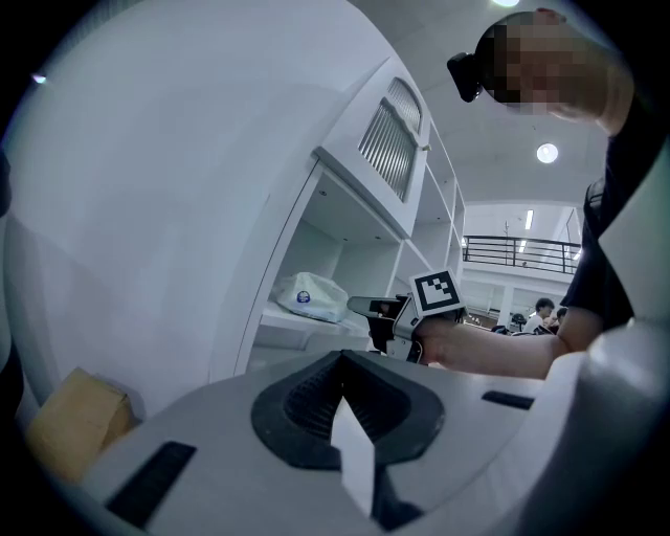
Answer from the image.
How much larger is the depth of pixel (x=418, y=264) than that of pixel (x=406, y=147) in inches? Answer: 6.9
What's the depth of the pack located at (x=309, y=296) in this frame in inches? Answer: 10.4
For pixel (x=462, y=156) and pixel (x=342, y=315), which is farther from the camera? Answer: pixel (x=462, y=156)
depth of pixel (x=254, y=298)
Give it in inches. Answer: 7.5
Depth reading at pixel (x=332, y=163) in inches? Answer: 8.8
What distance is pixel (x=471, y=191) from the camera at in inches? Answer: 155.1
